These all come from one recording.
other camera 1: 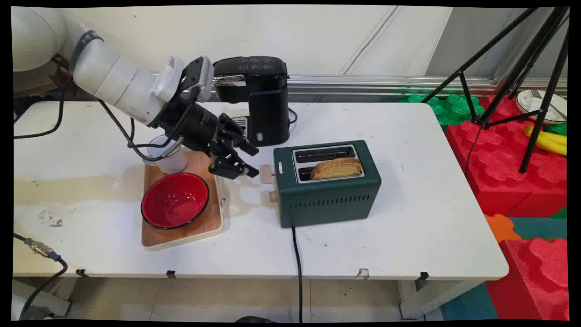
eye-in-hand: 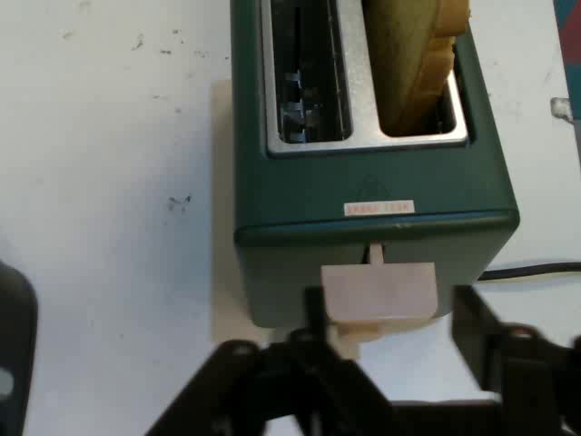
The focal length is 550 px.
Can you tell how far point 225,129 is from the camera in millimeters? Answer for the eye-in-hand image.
468 mm
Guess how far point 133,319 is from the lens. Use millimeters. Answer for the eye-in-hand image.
400 mm
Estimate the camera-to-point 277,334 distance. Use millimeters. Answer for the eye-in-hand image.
392 mm
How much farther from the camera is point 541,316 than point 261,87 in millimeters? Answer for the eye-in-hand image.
123 mm
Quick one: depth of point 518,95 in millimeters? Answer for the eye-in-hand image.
474 mm
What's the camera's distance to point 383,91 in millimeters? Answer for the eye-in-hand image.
293 mm
